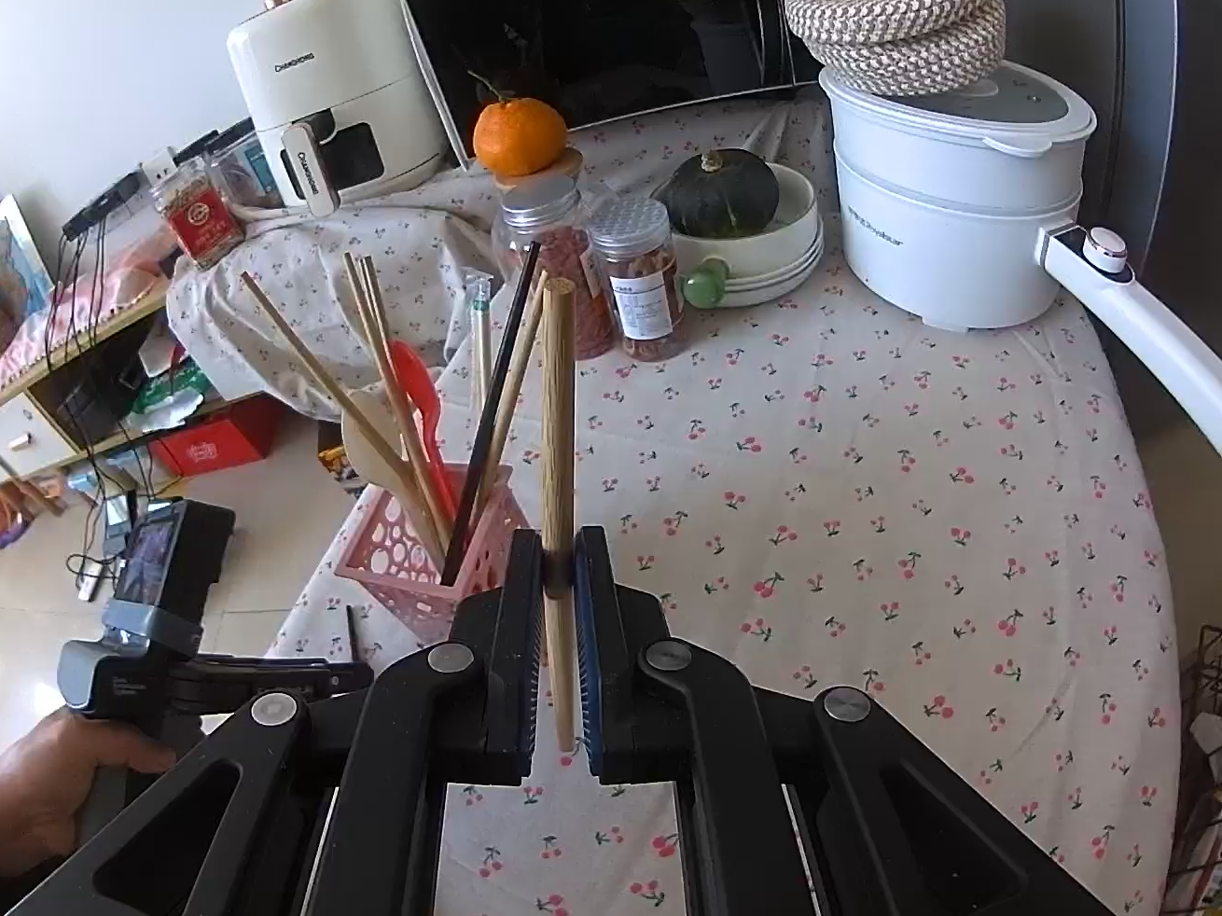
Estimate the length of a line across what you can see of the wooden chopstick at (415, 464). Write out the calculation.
Physical span ≈ 15.4 cm
Edge pixels: (364, 284), (444, 562)
Span in the image = √((444 − 364)² + (562 − 284)²) = 289 px
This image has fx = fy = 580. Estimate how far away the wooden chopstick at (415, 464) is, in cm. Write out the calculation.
Distance = focal length × physical span / span in the image = 580 × 15.4 / 289 = 30.9 cm
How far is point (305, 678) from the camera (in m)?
0.227
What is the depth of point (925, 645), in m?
0.241
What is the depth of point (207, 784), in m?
0.050
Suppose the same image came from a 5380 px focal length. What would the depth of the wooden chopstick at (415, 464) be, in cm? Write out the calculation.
Distance = focal length × physical span / span in the image = 5380 × 15.4 / 289 = 286.7 cm
